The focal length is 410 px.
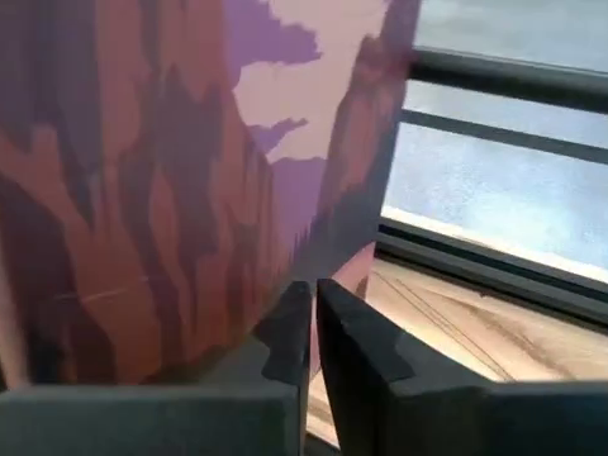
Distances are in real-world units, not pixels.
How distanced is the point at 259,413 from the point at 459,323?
235 mm

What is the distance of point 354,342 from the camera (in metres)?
0.07

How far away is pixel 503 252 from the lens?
9.87 inches

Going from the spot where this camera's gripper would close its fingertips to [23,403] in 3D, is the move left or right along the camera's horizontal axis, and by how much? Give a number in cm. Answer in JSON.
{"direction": "left", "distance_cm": 2.7}

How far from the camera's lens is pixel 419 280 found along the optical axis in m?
0.26

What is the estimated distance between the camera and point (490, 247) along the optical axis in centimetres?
25.3

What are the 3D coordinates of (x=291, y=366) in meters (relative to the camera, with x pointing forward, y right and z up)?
(0.062, -0.002, -0.021)

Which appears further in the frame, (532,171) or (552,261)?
(532,171)

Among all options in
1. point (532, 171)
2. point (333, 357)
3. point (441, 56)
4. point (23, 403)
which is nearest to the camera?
point (23, 403)

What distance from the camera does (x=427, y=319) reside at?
248 mm

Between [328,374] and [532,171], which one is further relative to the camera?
[532,171]

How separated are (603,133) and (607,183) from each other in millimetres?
220

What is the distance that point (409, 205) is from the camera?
1.27 metres

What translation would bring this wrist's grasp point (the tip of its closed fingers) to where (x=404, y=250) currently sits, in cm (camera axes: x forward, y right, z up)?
(14.8, 5.8, 0.5)

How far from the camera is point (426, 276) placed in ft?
0.86

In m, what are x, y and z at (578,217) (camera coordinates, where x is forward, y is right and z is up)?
(1.207, 0.778, 0.030)

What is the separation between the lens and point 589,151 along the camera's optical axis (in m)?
1.34

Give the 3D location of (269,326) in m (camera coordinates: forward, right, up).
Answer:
(0.076, -0.007, -0.018)

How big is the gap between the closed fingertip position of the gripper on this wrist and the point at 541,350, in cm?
18.4

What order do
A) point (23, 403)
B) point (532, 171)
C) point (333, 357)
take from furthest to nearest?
point (532, 171) → point (333, 357) → point (23, 403)

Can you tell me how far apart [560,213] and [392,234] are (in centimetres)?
117.4

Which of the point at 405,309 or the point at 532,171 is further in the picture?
the point at 532,171

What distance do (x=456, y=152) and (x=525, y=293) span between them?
121.9 cm

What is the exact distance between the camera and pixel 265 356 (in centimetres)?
6.5

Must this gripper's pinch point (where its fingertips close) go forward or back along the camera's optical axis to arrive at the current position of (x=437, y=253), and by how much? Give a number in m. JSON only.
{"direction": "forward", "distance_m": 0.145}

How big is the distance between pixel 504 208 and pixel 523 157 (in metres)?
0.22
